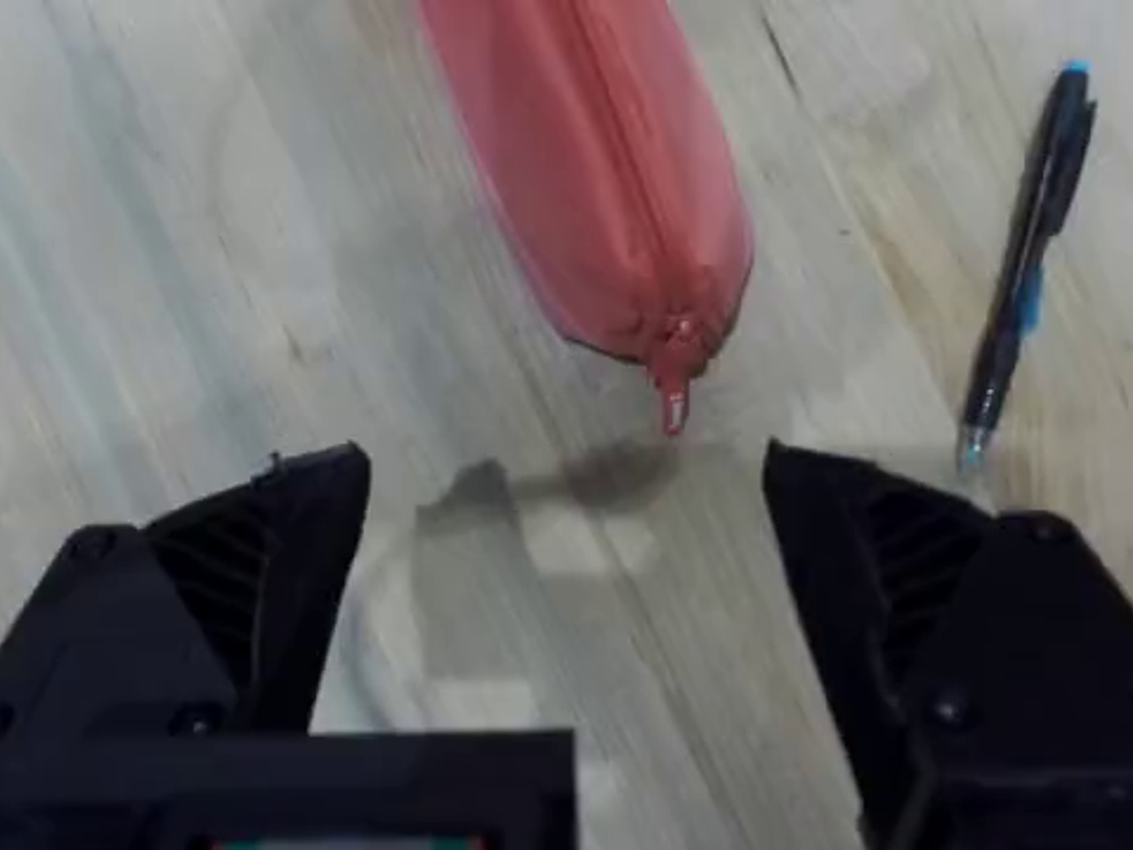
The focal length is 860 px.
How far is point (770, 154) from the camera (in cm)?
31.5
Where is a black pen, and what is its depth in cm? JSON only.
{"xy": [1025, 260], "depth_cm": 30.2}
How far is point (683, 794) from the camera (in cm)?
32.2
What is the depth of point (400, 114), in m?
0.327
